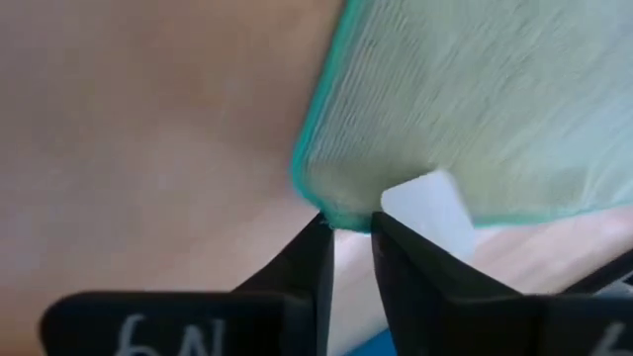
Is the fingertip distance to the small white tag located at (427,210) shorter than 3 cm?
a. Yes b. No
b

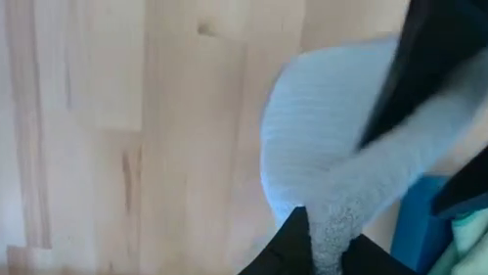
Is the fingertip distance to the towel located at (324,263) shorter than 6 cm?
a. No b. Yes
b

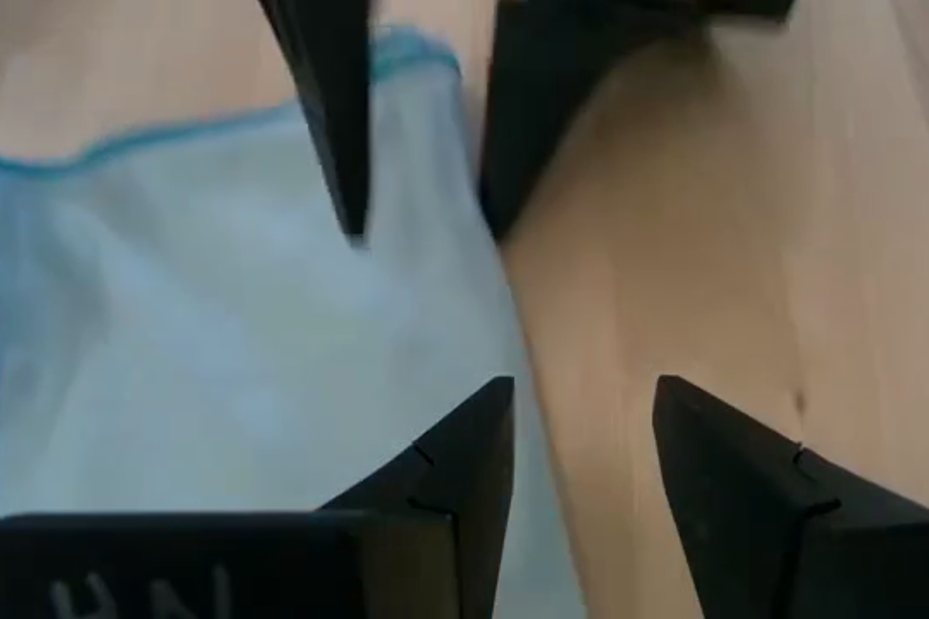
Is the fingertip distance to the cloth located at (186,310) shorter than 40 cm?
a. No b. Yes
b

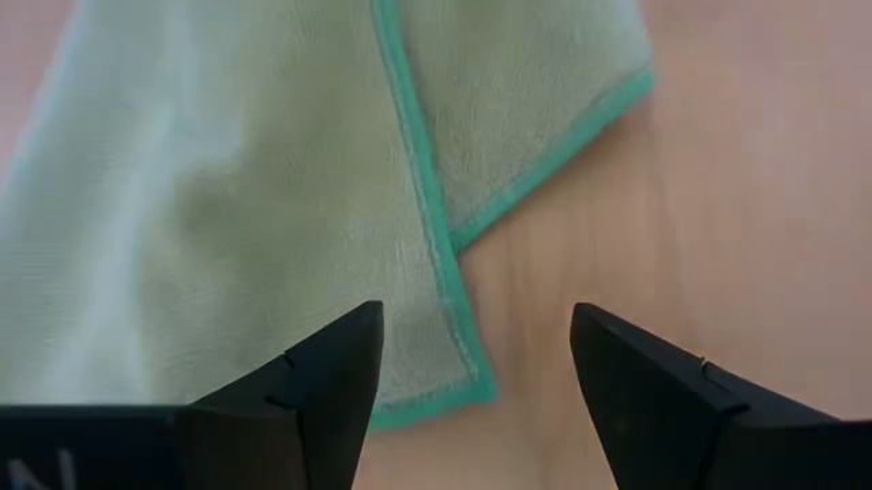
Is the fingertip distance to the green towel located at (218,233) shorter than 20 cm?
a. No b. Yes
b

